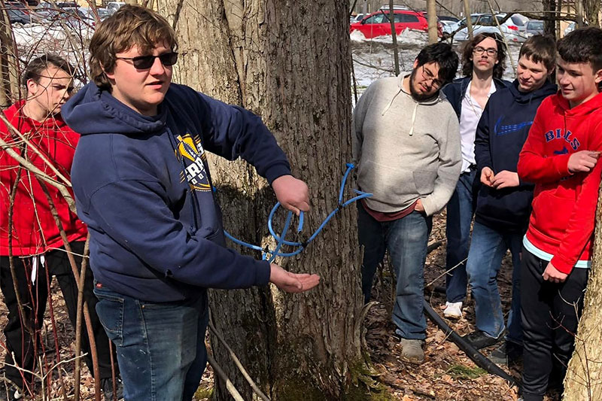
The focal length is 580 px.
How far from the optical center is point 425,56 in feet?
11.5

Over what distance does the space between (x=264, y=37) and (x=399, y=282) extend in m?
1.99

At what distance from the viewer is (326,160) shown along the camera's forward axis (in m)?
2.74

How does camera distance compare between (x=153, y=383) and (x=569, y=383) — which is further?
(x=569, y=383)

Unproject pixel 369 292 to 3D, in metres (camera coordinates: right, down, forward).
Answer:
(0.47, 0.64, 4.02)

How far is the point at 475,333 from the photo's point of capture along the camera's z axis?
4.13 m

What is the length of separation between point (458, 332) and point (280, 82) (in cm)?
264

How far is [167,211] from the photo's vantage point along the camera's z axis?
181 cm

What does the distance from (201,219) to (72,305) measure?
188 cm

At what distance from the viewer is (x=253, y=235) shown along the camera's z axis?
105 inches

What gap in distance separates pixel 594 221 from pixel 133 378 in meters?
2.17

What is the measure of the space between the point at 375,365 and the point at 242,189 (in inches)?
65.6

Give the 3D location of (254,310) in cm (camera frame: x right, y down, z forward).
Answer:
(-22, 52, 276)

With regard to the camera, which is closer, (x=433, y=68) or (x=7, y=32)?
(x=7, y=32)

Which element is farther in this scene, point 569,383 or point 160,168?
point 569,383

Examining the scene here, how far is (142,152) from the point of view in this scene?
182 cm

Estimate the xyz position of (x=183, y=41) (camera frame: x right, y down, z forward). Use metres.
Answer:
(-0.51, -0.69, 2.52)

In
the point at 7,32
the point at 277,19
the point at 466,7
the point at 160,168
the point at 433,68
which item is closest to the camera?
the point at 160,168

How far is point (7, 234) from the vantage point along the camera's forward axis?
329cm

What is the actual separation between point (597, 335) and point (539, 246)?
606 mm

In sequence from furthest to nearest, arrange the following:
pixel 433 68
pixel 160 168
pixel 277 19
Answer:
pixel 433 68
pixel 277 19
pixel 160 168

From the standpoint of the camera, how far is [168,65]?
73.7 inches

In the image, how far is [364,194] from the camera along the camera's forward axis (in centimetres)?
303
